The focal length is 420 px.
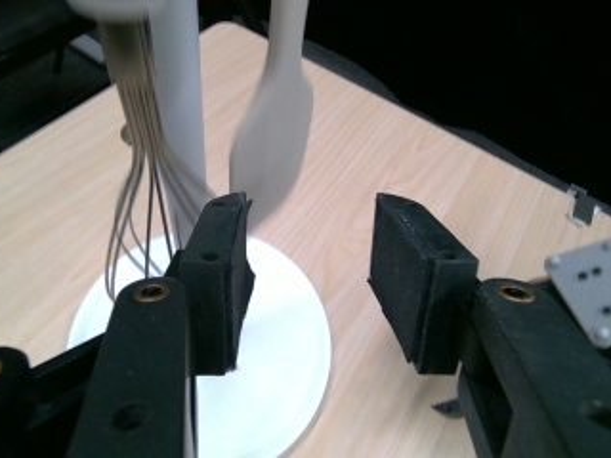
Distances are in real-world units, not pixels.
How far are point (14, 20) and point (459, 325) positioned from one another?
43.88 inches

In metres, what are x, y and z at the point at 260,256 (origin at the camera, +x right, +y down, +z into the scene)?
(-0.042, 0.026, 0.382)

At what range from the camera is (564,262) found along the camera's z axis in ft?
0.79

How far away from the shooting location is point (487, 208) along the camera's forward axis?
0.48 meters

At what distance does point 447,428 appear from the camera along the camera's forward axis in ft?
1.10

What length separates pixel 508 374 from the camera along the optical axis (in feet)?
0.21

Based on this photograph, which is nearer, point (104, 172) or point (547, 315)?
point (547, 315)

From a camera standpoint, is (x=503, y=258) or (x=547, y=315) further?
(x=503, y=258)

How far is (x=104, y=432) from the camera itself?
0.05m

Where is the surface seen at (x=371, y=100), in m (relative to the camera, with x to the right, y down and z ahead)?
(0.087, -0.173, 0.560)

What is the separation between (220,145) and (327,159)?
4.87 inches

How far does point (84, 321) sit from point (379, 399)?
246 mm

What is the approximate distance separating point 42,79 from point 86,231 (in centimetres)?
130.6

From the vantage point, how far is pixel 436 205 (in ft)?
1.54

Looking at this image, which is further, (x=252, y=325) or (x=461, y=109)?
(x=461, y=109)

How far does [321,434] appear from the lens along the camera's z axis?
1.041 ft

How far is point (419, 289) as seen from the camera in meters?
0.08
